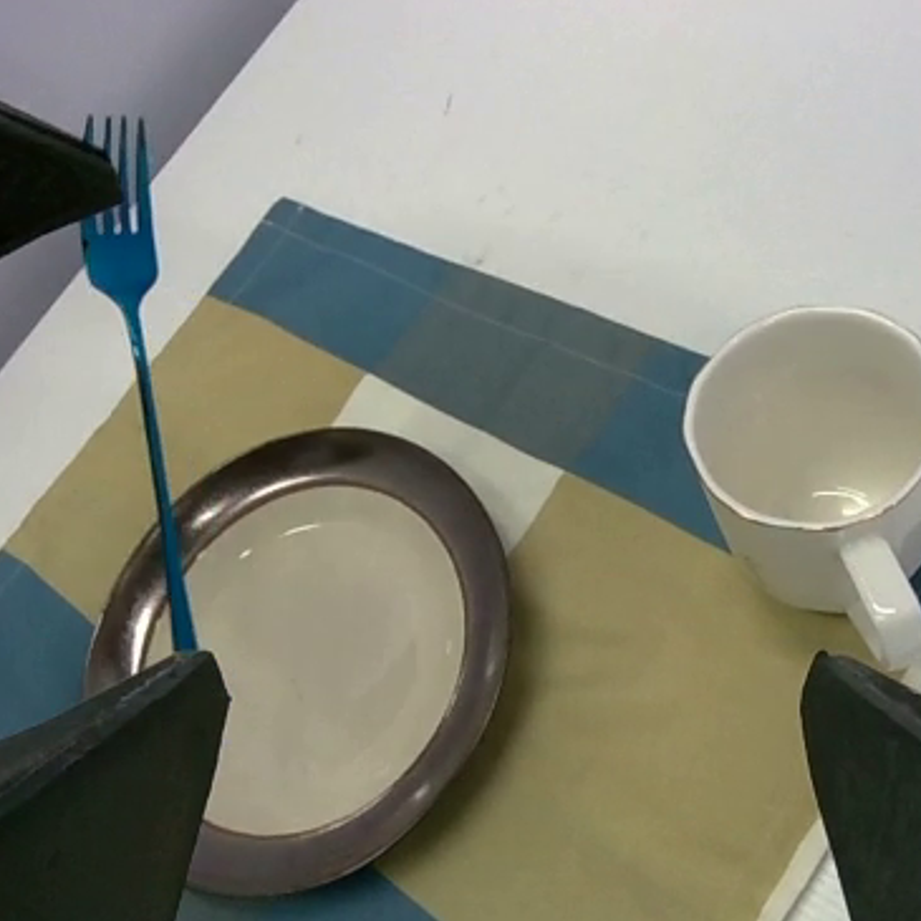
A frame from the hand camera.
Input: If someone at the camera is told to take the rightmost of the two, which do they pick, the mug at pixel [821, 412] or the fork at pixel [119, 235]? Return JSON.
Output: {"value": "the mug"}
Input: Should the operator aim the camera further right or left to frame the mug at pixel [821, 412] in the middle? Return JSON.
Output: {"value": "right"}
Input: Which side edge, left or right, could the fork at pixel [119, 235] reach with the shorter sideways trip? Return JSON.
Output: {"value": "left"}
